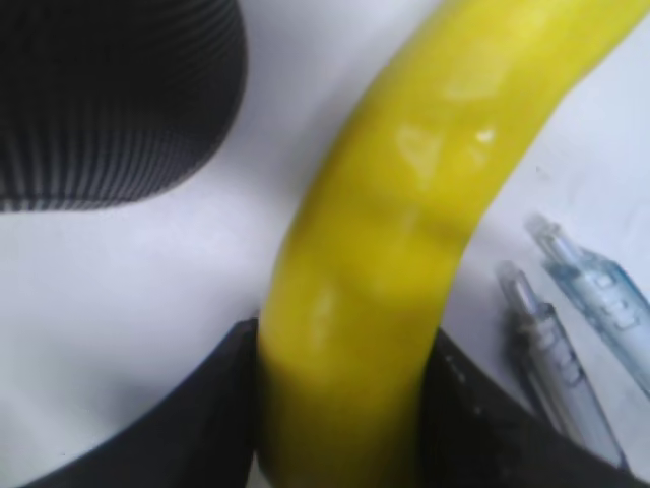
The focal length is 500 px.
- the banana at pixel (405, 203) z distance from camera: 92 mm
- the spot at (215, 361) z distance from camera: 97 mm
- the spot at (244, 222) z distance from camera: 129 mm
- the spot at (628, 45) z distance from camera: 130 mm
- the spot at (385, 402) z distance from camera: 95 mm
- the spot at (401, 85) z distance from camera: 97 mm
